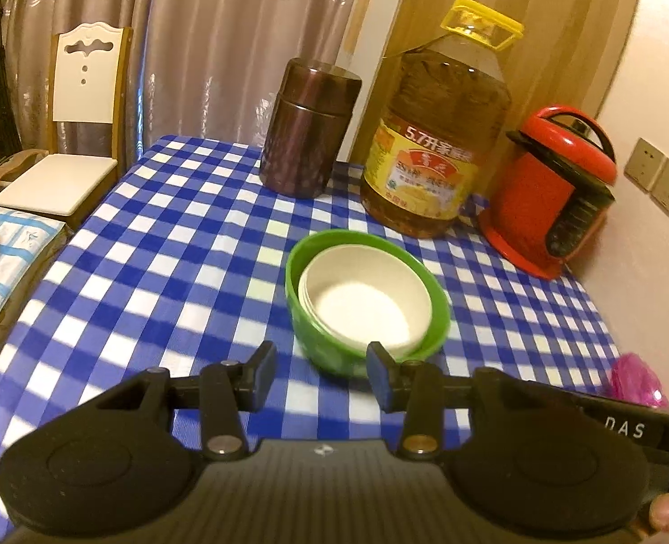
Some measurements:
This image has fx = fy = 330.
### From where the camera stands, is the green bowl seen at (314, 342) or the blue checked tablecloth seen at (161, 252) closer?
The green bowl

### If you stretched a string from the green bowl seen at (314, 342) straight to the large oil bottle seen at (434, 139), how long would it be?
306 millimeters

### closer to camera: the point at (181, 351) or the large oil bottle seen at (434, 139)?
The point at (181, 351)

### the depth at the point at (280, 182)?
488 millimeters

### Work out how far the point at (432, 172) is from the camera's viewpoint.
429 millimeters

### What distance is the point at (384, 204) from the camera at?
491 millimeters

